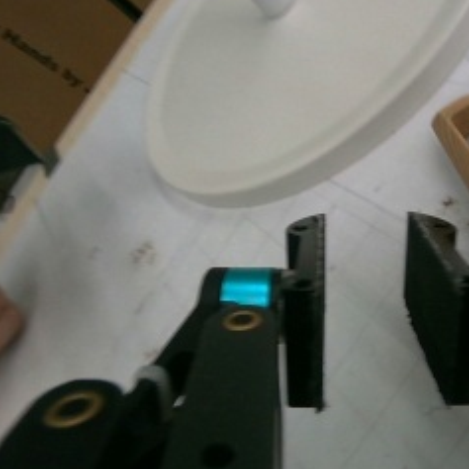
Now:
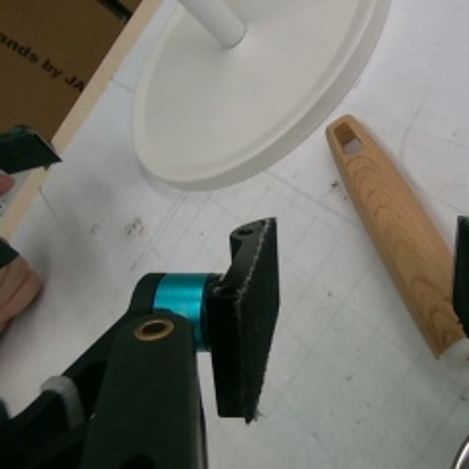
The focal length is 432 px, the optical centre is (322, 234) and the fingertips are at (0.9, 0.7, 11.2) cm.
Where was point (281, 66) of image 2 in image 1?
[352, 35]
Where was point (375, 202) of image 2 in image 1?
out of view
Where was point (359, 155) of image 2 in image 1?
out of view
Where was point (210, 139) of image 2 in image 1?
[248, 138]
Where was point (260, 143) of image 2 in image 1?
[324, 140]
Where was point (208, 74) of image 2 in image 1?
[247, 52]
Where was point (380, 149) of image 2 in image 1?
out of view
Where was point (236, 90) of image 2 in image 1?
[285, 70]
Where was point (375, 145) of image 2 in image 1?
out of view
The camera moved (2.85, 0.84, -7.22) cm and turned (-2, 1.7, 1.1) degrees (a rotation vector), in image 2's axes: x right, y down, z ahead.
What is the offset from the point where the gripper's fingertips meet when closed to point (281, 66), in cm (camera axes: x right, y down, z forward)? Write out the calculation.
Match in image 1: (352, 35)
Lens distortion: small
With the camera's turn undone = (352, 35) rotated by (2, -1.7, -1.1) degrees = (336, 16)
Shift in x = 336 − 281 = 55 px
Pixels from centre = 336 − 322 = 14 px
Depth = (focal length × move right − pixels from centre × move ahead) ÷ shift = (432 × 2.85 − 14 × (-7.22)) ÷ 55 = (1231.2 − (-101.08)) ÷ 55 = 1332.28 ÷ 55 = 24.2 cm
Right of the camera = (x − centre x) × depth ÷ focal length = (281 − 322) × 24.2 ÷ 432 = -2.3 cm
Down from the camera = (y − centre y) × depth ÷ focal length = (66 − 234) × 24.2 ÷ 432 = -9.4 cm
From the fingertips = (right, down, depth) − fingertips = (-2.3, -9.4, 24.2) − (0.9, 0.7, 11.2) = (-3.2, -10.1, 13.0) cm
If I closed now, would that point be between the fingertips? no
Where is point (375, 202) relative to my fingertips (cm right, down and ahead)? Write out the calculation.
Match in image 1: out of view, so can't triangulate
Depth by eye ≈ 17.5 cm
Right of the camera = (x − centre x) × depth ÷ focal length = (375 − 322) × 17.5 ÷ 432 = 2.1 cm
Down from the camera = (y − centre y) × depth ÷ focal length = (202 − 234) × 17.5 ÷ 432 = -1.3 cm
From the fingertips = (right, down, depth) − fingertips = (2.1, -1.3, 17.5) − (0.9, 0.7, 11.2) = (1.2, -2.0, 6.3) cm
If I closed now, would that point be between the fingertips? no
